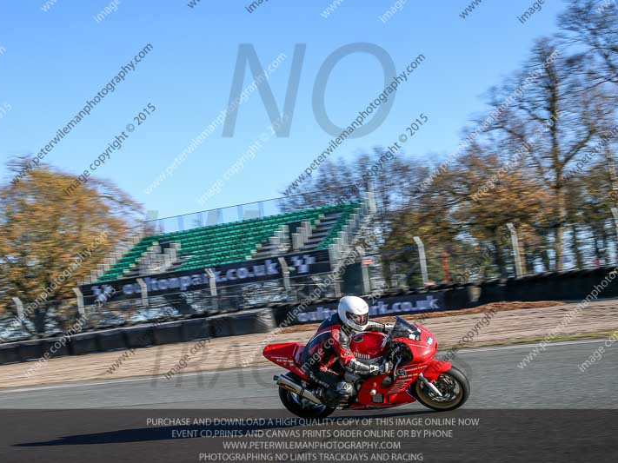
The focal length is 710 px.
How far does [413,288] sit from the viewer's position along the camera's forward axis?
2011 centimetres

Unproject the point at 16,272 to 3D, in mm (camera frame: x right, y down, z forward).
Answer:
(-13652, 1905, 33326)

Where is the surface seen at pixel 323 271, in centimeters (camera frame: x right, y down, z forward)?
(49, 133, 2370)

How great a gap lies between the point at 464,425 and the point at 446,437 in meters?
0.46

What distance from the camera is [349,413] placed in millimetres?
8029

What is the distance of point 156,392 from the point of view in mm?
12124

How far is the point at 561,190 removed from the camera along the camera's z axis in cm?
2612

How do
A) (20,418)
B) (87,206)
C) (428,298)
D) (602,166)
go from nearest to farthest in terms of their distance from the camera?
(20,418) < (428,298) < (602,166) < (87,206)

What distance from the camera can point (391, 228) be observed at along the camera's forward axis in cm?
2878

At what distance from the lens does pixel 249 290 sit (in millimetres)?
22511

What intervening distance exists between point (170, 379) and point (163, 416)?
5047mm

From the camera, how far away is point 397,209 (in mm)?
29558

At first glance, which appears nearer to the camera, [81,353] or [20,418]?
[20,418]

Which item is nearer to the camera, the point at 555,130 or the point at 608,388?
the point at 608,388

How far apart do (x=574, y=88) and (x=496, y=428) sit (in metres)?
23.0

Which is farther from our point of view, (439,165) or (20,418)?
(439,165)

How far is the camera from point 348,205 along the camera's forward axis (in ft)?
92.3

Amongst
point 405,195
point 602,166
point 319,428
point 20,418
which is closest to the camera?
point 319,428

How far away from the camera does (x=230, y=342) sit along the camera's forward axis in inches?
797

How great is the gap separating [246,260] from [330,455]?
19.9 m

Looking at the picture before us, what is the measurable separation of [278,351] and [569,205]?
1974cm

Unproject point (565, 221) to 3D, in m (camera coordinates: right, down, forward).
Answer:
(6.96, -0.26, 19.32)

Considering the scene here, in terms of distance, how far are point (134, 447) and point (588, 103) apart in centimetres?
2350
